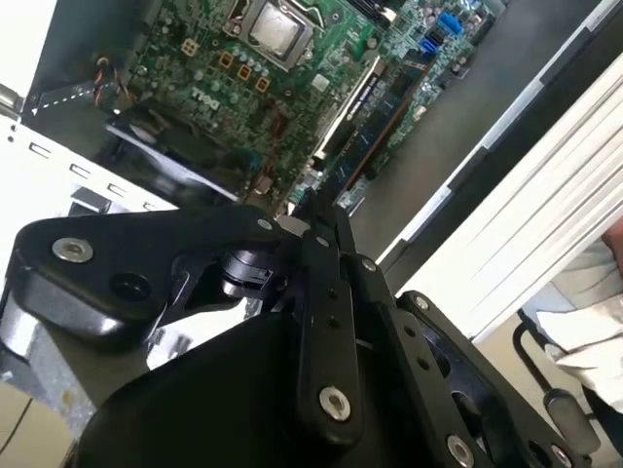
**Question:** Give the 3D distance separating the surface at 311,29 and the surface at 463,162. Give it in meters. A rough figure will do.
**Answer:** Roughly 0.18m.

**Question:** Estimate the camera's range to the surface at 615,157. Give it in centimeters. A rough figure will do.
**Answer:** That's 42cm.

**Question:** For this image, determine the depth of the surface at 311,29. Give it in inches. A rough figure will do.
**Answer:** The camera is 13in from the surface at 311,29.

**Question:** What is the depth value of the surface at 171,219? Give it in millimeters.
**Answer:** Its depth is about 92mm.

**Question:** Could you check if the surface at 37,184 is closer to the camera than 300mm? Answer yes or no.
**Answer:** No

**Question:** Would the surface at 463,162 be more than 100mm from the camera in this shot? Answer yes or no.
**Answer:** Yes

